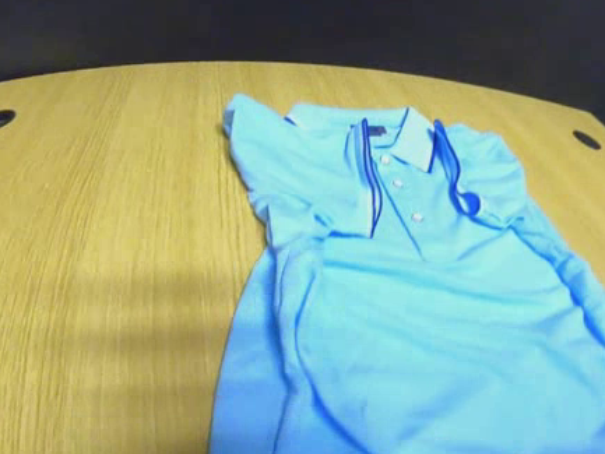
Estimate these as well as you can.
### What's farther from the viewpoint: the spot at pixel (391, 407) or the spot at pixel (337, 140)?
It would be the spot at pixel (337, 140).

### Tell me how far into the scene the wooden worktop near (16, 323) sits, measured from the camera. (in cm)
I'd say 24.3 cm.

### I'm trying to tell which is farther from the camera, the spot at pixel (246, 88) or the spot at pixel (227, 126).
The spot at pixel (246, 88), I'd say.

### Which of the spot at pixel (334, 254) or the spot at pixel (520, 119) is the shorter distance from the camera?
The nearer one is the spot at pixel (334, 254).

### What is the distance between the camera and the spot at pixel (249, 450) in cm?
The camera is 20.4 cm from the spot at pixel (249, 450).

